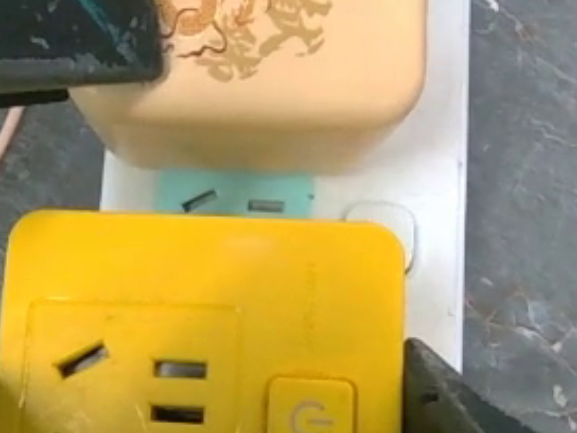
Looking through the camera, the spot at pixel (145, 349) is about 12 cm away.
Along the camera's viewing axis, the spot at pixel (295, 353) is 12 cm out.
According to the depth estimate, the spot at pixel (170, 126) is 14 cm from the camera.
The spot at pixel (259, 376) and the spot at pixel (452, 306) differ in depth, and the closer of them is the spot at pixel (259, 376).
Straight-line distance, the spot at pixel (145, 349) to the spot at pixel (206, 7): 5 cm.
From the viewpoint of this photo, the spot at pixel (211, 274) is 13 cm away.
